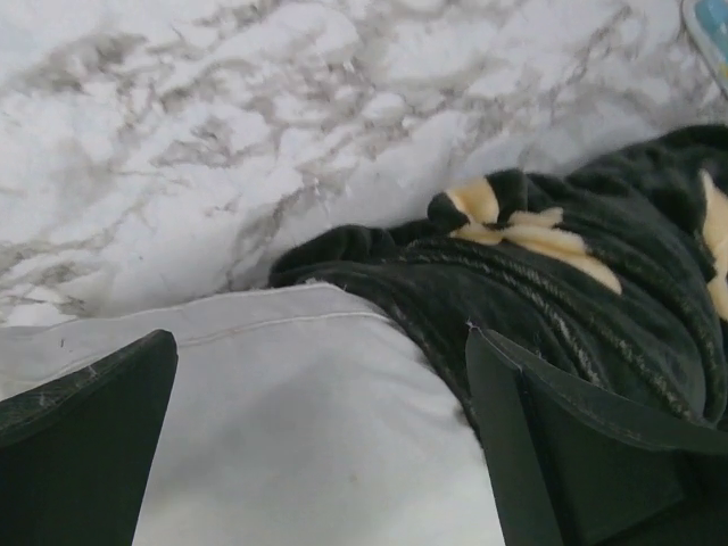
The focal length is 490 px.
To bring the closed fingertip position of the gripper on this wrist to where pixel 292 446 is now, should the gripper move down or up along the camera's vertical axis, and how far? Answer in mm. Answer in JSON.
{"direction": "down", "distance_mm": 45}

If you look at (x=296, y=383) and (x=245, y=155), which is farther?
(x=245, y=155)

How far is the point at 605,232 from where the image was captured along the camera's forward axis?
1.033ft

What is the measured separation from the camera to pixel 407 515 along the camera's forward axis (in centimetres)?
19.3

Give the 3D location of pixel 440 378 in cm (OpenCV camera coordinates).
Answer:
(3.4, 4.8, 22.3)

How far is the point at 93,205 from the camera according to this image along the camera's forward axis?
0.374 metres

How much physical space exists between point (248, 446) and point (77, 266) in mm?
270

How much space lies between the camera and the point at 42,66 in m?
0.363

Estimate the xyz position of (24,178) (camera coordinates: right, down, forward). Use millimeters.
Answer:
(-255, -71, 358)

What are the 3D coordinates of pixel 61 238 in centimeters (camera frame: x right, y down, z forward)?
(-23.1, -2.6, 36.6)

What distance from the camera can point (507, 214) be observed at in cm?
33.0

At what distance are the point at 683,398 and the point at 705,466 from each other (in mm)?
286

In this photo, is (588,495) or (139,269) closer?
(588,495)

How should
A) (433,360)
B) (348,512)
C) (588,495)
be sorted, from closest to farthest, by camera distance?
(588,495), (348,512), (433,360)

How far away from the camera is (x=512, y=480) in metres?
0.112

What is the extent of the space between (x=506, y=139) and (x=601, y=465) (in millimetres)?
466

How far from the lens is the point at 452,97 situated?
0.479 meters

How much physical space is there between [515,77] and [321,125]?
21.4 cm

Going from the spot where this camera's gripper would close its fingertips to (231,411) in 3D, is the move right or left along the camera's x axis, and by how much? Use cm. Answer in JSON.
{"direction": "left", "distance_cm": 3.8}

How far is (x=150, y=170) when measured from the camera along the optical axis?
0.388 m

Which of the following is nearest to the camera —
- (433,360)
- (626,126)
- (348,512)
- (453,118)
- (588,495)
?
(588,495)

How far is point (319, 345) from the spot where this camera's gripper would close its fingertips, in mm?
66

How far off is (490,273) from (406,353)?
0.091m

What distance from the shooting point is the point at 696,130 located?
0.408m

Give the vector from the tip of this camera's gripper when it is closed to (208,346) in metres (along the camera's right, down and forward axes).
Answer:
(-0.053, 0.010, 0.053)

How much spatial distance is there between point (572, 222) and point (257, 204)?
0.805 ft
